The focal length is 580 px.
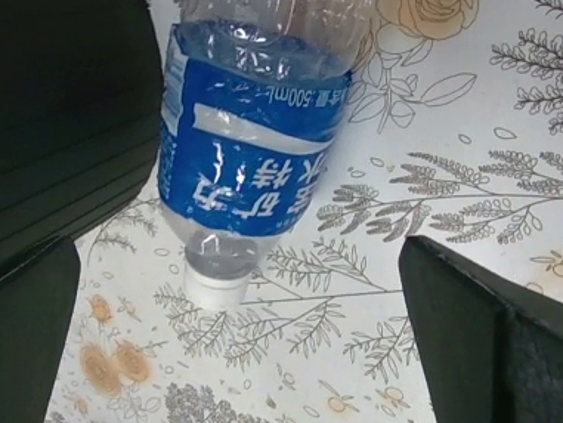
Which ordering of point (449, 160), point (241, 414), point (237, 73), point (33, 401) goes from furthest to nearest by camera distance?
point (241, 414) → point (449, 160) → point (237, 73) → point (33, 401)

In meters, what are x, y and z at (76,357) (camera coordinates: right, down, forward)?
(-0.145, 0.103, 0.405)

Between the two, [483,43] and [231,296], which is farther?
[231,296]

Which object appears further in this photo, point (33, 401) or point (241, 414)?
point (241, 414)

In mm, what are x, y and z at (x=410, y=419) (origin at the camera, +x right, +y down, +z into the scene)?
(57, 92, 266)

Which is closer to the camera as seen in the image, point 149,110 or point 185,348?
point 149,110

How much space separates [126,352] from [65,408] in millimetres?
116

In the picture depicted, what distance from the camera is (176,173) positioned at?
8.33 inches

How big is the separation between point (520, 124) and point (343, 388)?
0.149m

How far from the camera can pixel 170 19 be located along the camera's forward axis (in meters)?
0.253

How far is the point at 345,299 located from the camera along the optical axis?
0.855 feet

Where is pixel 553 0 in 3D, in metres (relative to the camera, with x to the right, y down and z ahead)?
(0.082, -0.064, 0.177)

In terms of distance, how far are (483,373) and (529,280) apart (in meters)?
0.122

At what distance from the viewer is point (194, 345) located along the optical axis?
1.078 ft

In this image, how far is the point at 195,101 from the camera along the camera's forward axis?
0.193 m

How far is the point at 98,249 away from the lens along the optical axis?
0.345 m

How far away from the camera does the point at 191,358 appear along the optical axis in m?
0.335

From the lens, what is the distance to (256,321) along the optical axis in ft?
0.968

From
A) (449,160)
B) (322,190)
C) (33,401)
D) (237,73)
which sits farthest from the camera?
(322,190)

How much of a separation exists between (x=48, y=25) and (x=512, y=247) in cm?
18.9

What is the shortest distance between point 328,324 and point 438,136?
0.105 metres

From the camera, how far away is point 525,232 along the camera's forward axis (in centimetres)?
20.8

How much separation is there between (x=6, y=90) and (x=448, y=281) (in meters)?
0.158
